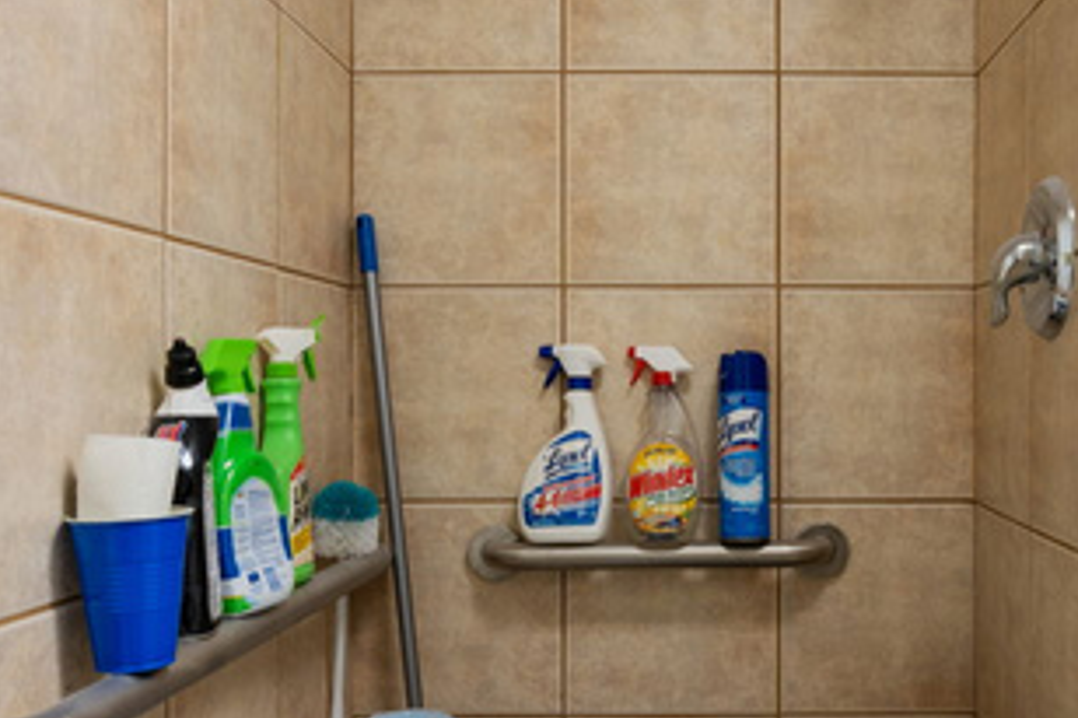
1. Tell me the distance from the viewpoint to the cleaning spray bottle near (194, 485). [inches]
55.4 in
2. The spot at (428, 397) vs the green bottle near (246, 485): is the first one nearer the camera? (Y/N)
N
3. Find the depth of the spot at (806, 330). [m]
2.129 m
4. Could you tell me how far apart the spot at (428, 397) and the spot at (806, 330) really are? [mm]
510 mm
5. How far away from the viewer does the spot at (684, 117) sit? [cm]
211.5 cm
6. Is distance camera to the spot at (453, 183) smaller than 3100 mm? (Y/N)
Y
